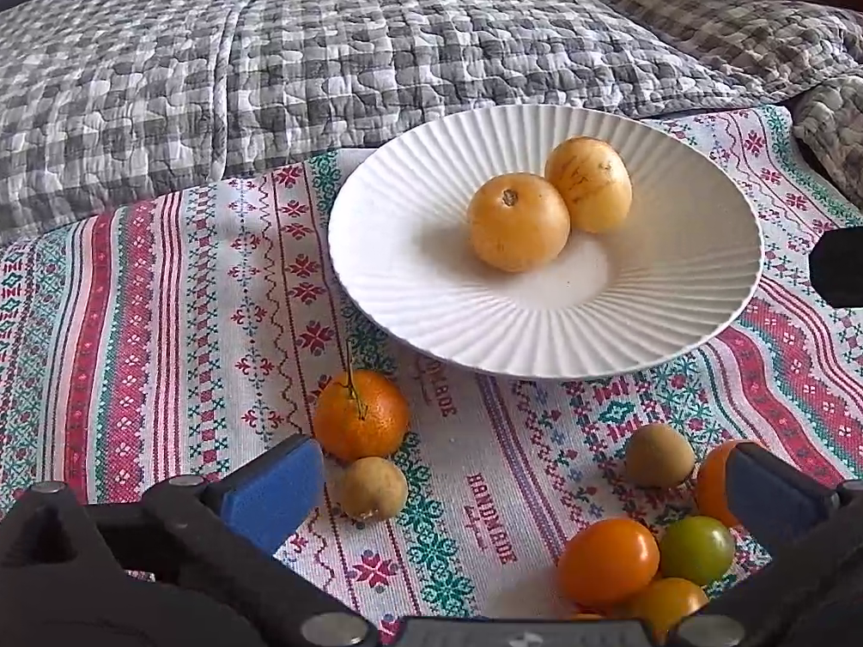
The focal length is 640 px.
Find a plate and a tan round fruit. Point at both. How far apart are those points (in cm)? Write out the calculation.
Plate: pixel (631, 296), depth ≈ 30.9 cm
Tan round fruit: pixel (517, 215), depth ≈ 30.7 cm
Gap across the image ≈ 6.8 cm
Depth gap = 30.9 − 30.7 = 0.2 cm
Distance = √(gap across the image² + depth gap²) = √(6.8² + 0.2²) = 6.8 cm
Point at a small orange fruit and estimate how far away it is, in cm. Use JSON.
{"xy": [364, 420], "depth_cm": 23.5}
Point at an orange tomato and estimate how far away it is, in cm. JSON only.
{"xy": [608, 559], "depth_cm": 20.1}
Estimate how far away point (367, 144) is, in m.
0.400
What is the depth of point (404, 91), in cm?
40.4
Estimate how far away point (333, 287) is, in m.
0.316
